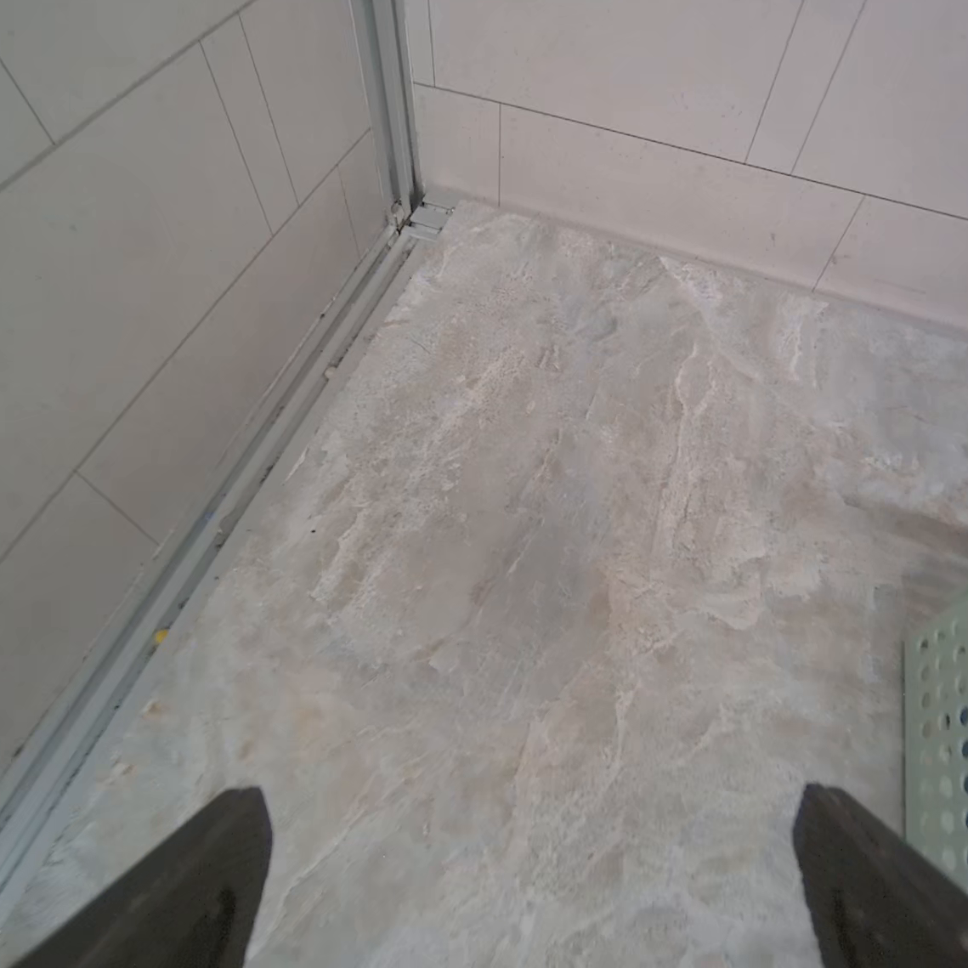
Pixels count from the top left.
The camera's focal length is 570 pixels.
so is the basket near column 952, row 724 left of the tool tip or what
no
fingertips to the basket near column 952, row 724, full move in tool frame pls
right: 19.7 centimeters, then down: 13.8 centimeters, then forward: 13.0 centimeters
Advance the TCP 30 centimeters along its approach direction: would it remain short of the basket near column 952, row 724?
no
